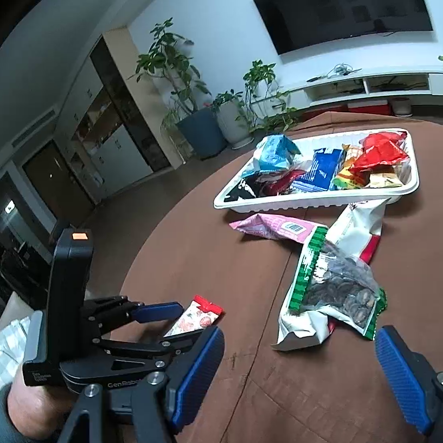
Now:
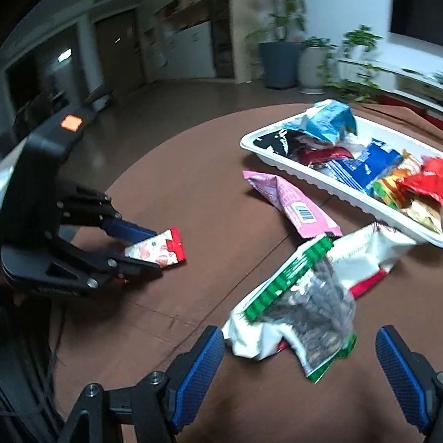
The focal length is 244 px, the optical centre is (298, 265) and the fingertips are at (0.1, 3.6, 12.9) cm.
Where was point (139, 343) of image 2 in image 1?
[214, 393]
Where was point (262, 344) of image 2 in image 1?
[315, 326]
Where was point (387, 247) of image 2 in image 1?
[368, 215]
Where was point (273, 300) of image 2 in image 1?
[306, 286]
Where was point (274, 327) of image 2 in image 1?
[317, 311]
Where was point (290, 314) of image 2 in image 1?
[324, 294]
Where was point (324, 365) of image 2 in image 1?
[371, 320]
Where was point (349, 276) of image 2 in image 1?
[353, 250]
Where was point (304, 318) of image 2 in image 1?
[335, 292]
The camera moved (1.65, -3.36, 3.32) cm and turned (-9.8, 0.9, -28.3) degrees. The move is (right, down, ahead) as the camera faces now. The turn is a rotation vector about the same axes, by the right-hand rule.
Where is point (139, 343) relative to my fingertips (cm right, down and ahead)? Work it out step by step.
Same point in image 1: (214, 393)
Lens distortion: too large to triangulate
Depth ≈ 16.7 cm
Right of the camera ≈ -13.4 cm
Down from the camera ≈ 6.6 cm
Offset = (right, down, depth) - fingertips = (-13.4, 6.6, 16.7) - (0.1, 3.6, 12.9) = (-13.5, 3.0, 3.8) cm
Between the fingers? no
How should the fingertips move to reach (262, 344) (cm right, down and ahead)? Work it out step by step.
Same point in image 1: (315, 326)
Lens distortion: small
Without the rotation = (315, 326) rotated by (9.8, -0.9, 28.3) degrees = (291, 284)
Parallax in y = 284 - 344 = -60 px
Pixels from centre = 284 - 265 = 19 px
Depth = (focal length × move down - pixels from centre × move ahead) / parallax = (244 × (-3.36) - 19 × 3.32) / (-60) = (-819.84 - 63.08) / (-60) = -882.92 / (-60) = 14.7 cm
Right of the camera ≈ -2.2 cm
Down from the camera ≈ 5.0 cm
Offset = (right, down, depth) - fingertips = (-2.2, 5.0, 14.7) - (0.1, 3.6, 12.9) = (-2.3, 1.4, 1.8) cm
Between the fingers? maybe
